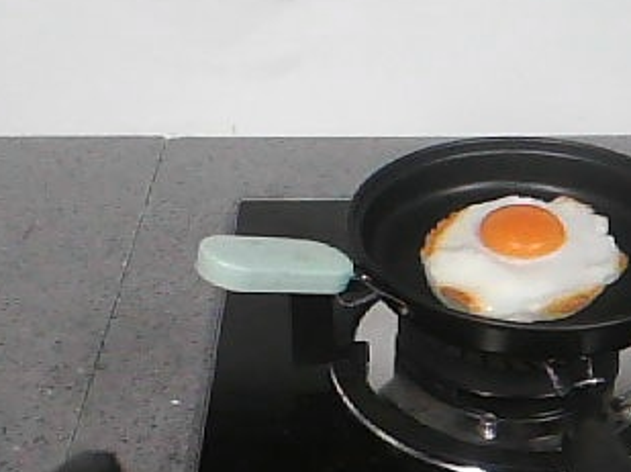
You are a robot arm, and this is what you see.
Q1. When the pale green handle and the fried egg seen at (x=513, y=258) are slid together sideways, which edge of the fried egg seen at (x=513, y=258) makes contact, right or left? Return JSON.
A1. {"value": "left"}

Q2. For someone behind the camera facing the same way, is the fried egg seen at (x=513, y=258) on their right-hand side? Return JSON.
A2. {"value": "yes"}

